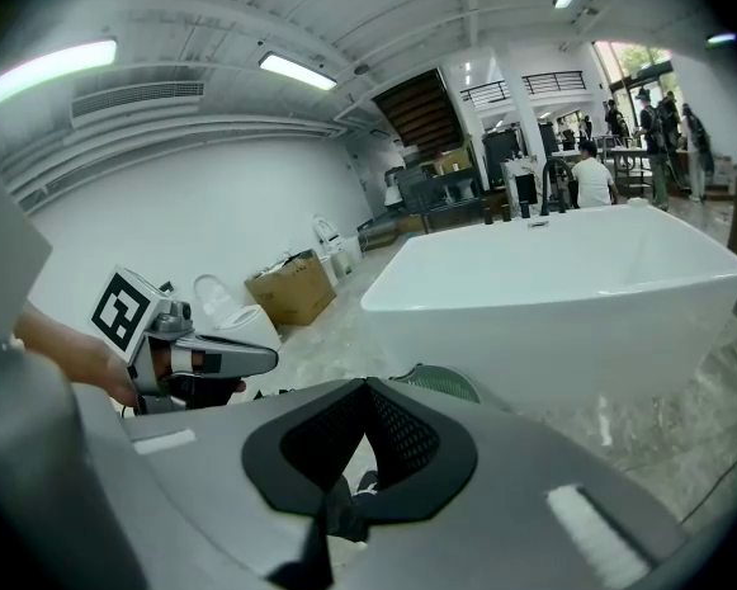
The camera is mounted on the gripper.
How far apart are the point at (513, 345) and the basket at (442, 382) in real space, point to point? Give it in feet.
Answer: 1 foot
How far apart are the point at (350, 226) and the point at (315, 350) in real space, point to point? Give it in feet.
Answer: 10 feet
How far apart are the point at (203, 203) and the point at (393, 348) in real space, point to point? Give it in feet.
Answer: 8 feet
